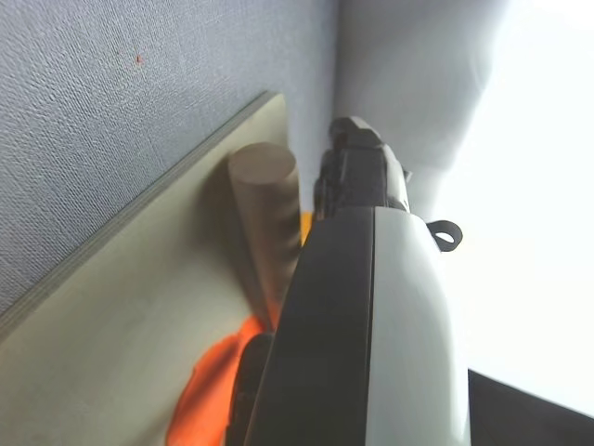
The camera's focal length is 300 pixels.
Question: How much distance separates the camera from the point at x=157, y=111 (centimeters)? Number only.
Answer: 8.9

Question: Tell me the distance from the camera to the point at x=88, y=386. In centimeters, please. Number only.
Answer: 8.8

Question: Quick one: depth of the point at x=161, y=286 (centimeters)? Number only.
Answer: 10.5

Question: How far away from the viewer does the point at x=207, y=310 sit (centimeters)? Number only.
Answer: 13.7

Question: Work out how far the point at x=552, y=98 is from the camera's viewpoint. In centimeters, please. Number only.
Answer: 18.9

Question: Looking at this photo, what's the depth of the point at x=60, y=215 (centimeters)? Number only.
Answer: 7.2

